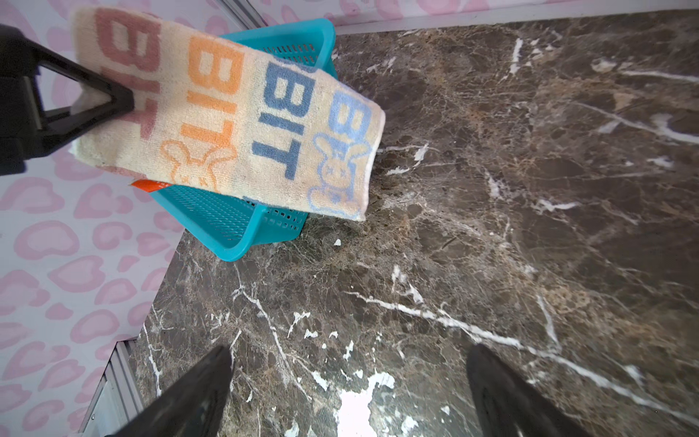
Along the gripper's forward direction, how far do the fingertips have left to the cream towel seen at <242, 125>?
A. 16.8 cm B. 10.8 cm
A.
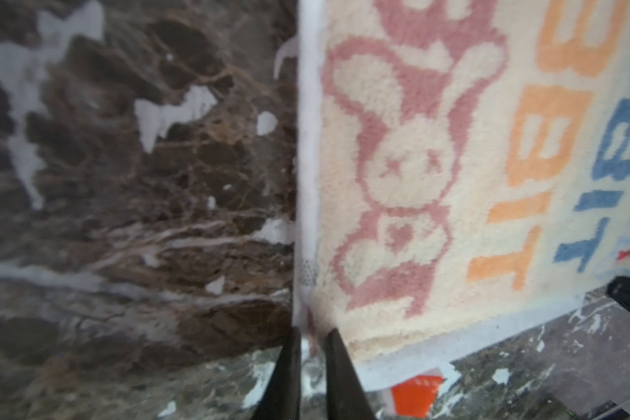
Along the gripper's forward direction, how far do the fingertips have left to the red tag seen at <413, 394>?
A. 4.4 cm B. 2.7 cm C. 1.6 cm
C.
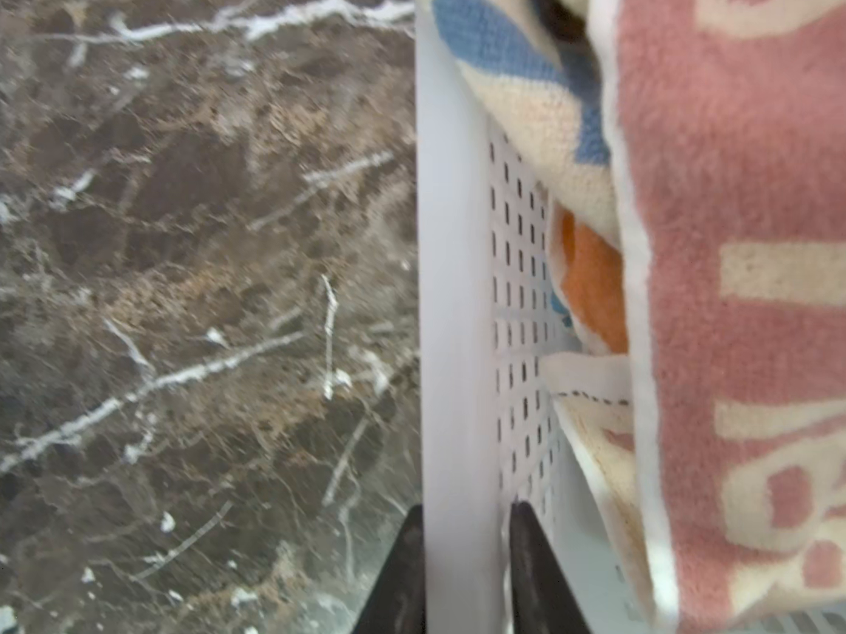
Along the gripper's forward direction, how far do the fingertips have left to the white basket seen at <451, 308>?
1.1 cm
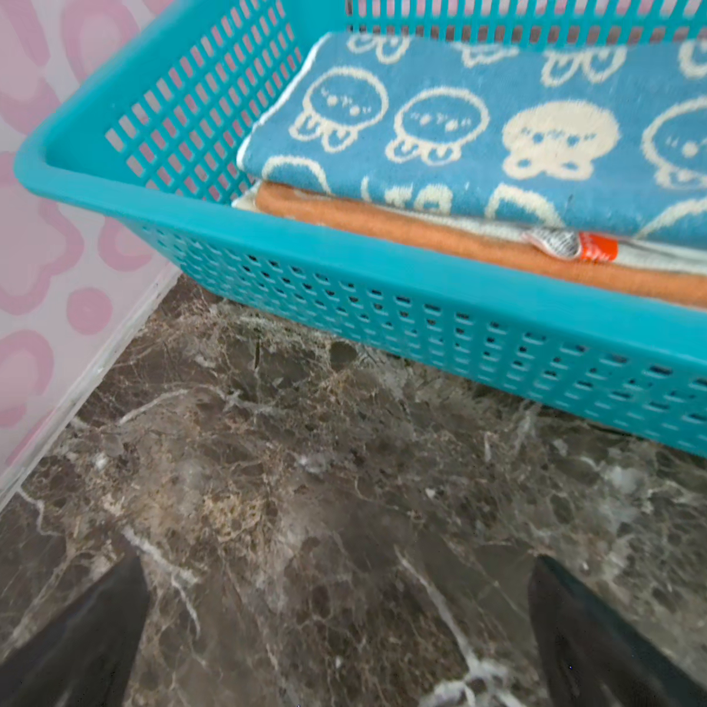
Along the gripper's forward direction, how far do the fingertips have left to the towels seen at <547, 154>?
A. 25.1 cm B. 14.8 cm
B.
